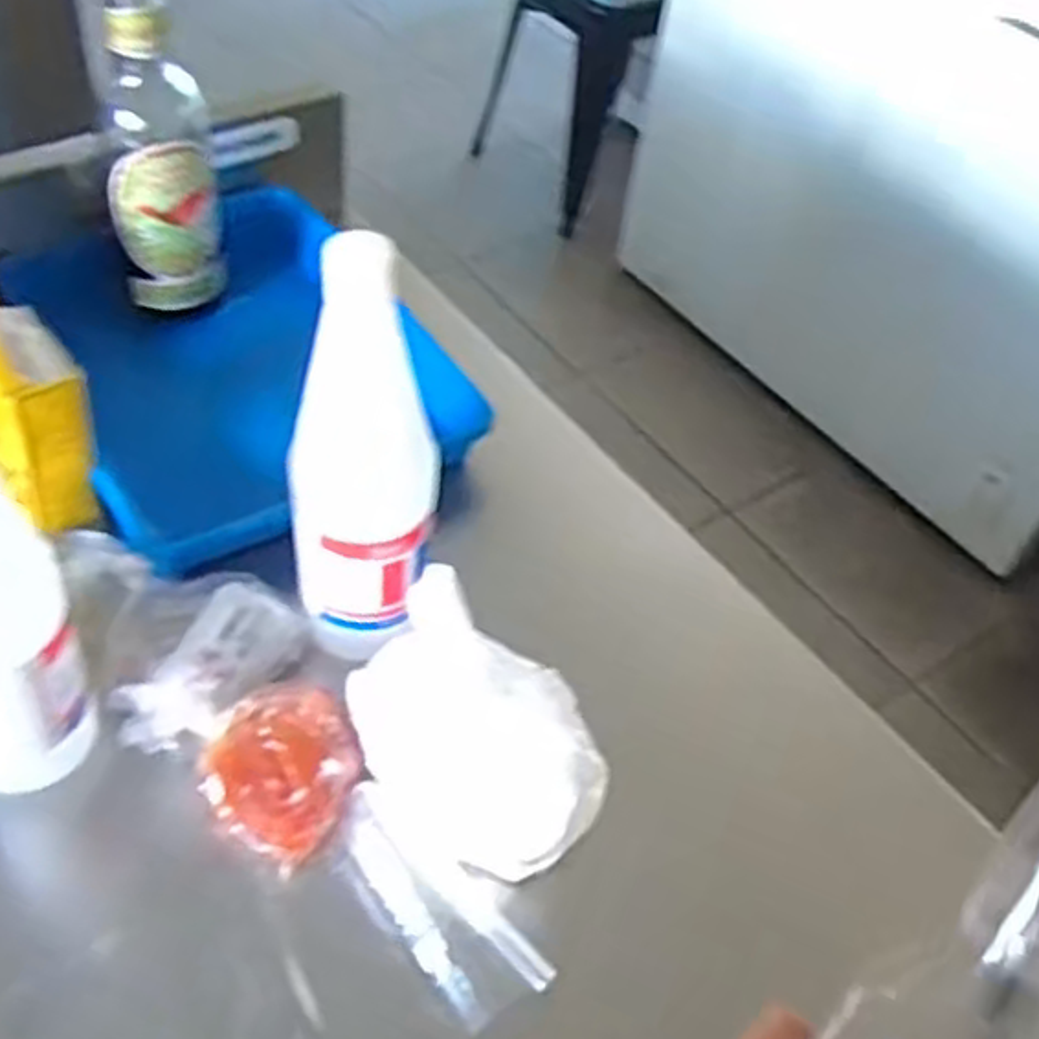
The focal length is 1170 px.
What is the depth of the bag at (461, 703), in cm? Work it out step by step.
Edges: (381, 647), (578, 841)
Real span ~ 13.5 cm
Span in the image = sqrt((578 - 381)**2 + (841 - 647)**2) = 276 px
Depth = focal length * real span / span in the image = 1170 * 13.5 / 276 = 57.2 cm
